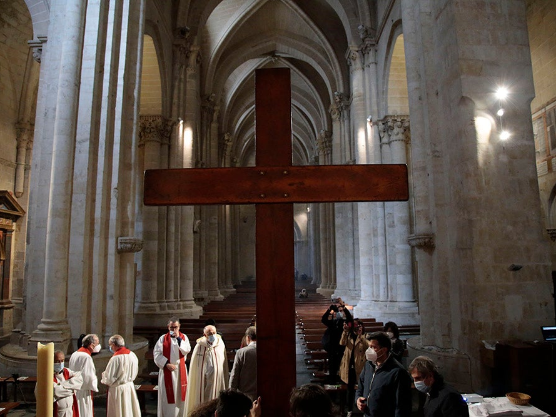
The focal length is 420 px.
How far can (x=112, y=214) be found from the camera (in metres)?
7.71

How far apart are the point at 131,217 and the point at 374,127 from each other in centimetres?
935

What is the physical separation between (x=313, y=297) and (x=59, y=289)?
1545 cm

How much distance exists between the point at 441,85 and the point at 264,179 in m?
5.62

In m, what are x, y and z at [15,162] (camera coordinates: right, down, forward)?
(-9.37, -1.65, 14.81)

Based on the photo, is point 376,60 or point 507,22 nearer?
point 507,22

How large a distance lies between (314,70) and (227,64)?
5950mm

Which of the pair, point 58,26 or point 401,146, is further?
point 401,146

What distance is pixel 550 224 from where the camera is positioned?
505 inches

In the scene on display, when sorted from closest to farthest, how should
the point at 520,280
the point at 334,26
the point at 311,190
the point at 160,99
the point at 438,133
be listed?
1. the point at 311,190
2. the point at 520,280
3. the point at 438,133
4. the point at 160,99
5. the point at 334,26

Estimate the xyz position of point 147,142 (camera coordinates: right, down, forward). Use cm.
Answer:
(-426, -217, 1369)

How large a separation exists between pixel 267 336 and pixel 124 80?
722 centimetres

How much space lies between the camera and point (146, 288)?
1300 cm

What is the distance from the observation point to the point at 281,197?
244cm

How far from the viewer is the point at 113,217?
770cm

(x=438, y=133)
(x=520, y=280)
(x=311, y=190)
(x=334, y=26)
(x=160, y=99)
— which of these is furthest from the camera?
(x=334, y=26)

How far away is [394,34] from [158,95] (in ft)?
25.3

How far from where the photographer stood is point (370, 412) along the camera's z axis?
301 cm

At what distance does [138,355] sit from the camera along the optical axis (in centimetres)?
790

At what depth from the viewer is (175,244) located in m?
14.1

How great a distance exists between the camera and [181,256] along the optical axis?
14.5 meters

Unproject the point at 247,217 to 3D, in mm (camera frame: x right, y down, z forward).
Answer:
(-3191, 975, 43573)

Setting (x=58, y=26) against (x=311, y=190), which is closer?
(x=311, y=190)
